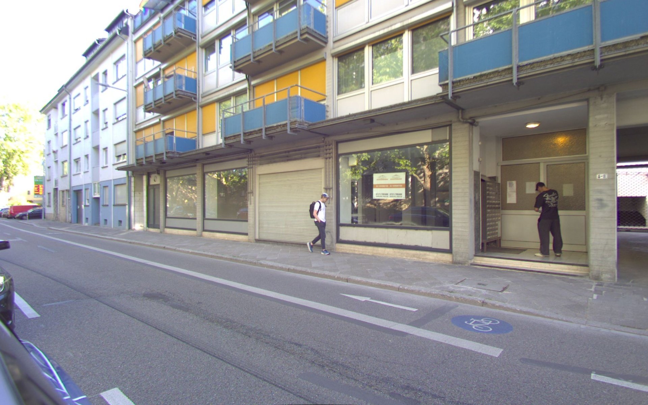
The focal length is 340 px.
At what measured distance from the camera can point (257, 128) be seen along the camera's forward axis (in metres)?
10.7

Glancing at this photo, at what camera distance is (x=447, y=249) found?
27.0 feet

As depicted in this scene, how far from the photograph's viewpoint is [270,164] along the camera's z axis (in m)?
12.5

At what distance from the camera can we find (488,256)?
7726 millimetres

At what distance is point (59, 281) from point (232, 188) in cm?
1474

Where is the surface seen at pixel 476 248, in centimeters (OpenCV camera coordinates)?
(371, 109, 791)

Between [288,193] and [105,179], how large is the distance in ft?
63.6

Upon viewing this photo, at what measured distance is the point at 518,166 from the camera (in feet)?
30.4

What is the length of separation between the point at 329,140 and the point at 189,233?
9.51 metres

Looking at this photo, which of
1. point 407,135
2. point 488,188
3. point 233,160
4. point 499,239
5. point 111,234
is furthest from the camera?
point 111,234

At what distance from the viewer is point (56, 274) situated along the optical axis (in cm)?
791

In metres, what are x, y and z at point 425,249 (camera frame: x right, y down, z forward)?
(2.70, 1.20, 8.56)

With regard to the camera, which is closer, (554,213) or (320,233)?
(554,213)

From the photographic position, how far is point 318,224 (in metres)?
9.88

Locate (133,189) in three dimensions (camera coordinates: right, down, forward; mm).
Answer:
(-11539, -700, 20993)

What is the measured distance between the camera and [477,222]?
7.94 meters

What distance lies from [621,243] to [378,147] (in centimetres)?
554

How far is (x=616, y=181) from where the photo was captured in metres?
6.07

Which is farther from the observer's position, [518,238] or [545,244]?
[518,238]

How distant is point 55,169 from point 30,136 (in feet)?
178

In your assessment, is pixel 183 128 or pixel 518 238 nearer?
pixel 518 238

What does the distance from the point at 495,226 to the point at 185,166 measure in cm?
1395

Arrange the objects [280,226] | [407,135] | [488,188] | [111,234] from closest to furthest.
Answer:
1. [488,188]
2. [407,135]
3. [280,226]
4. [111,234]
